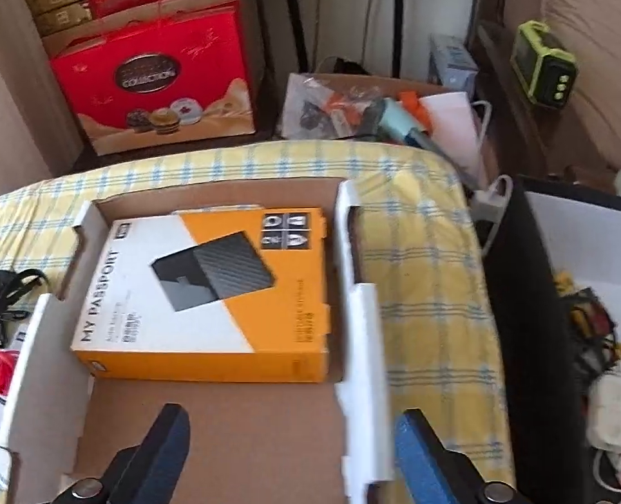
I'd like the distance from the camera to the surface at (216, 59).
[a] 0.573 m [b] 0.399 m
a
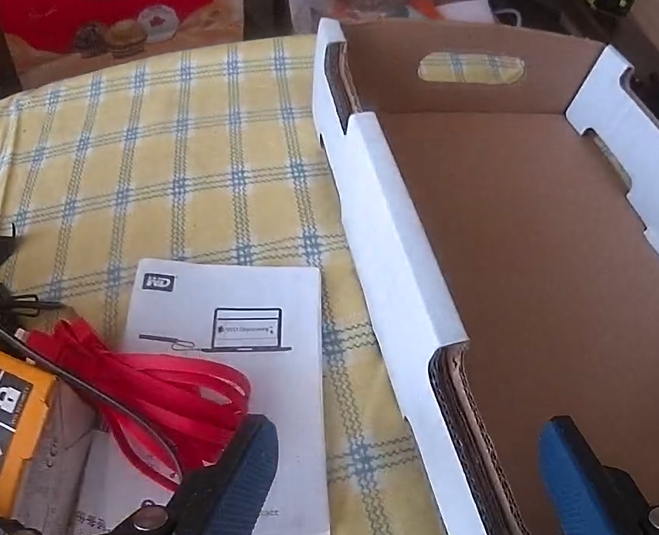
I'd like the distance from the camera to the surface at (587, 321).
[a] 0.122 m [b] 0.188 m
b
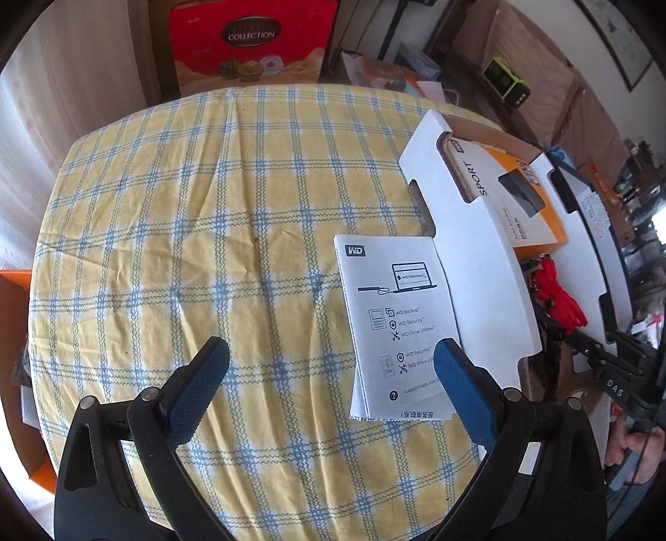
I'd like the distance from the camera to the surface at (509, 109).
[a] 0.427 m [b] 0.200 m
a
